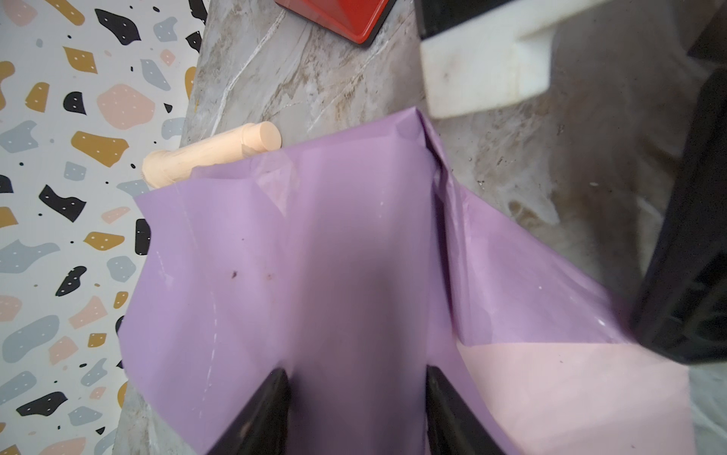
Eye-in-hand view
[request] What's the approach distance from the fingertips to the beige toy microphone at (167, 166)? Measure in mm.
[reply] About 240 mm along the axis.
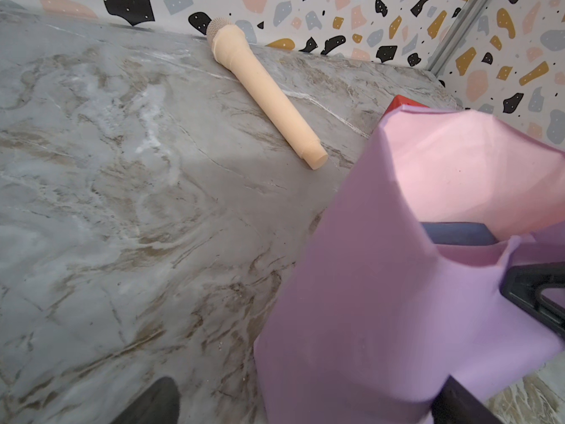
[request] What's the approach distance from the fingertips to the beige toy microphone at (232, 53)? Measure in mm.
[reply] About 359 mm along the axis.
